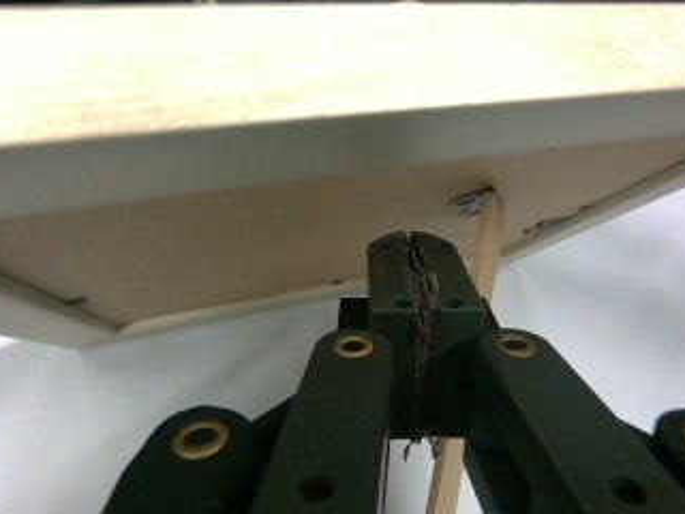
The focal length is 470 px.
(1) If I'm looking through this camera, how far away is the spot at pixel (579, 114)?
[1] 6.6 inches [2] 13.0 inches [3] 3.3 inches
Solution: 3
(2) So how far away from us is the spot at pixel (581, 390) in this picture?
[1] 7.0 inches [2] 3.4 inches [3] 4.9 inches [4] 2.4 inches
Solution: 4
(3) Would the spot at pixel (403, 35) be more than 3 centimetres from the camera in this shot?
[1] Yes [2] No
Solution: 1
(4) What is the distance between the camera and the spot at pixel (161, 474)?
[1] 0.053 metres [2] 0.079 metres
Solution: 1
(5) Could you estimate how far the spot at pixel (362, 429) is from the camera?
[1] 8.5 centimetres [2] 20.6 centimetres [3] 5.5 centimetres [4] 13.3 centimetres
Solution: 3
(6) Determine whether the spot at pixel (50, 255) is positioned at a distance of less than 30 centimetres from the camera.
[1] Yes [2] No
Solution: 1
